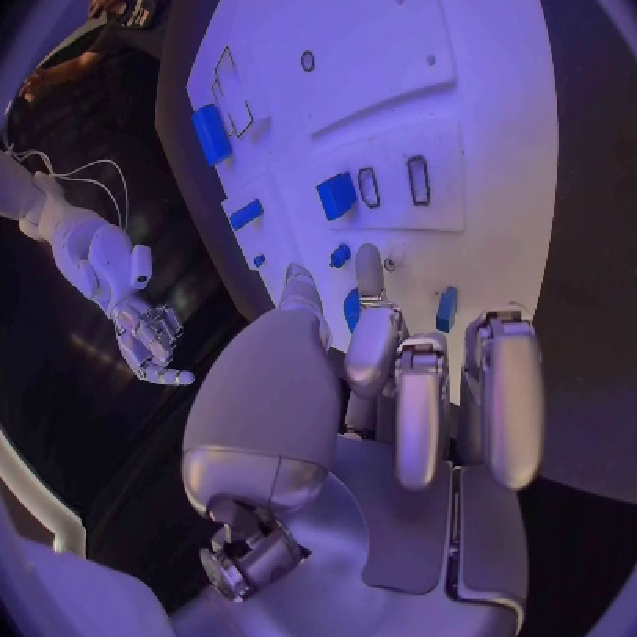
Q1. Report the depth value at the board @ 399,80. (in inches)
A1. 3.2 in.

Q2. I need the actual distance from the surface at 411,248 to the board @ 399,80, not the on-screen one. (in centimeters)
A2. 9.3 cm.

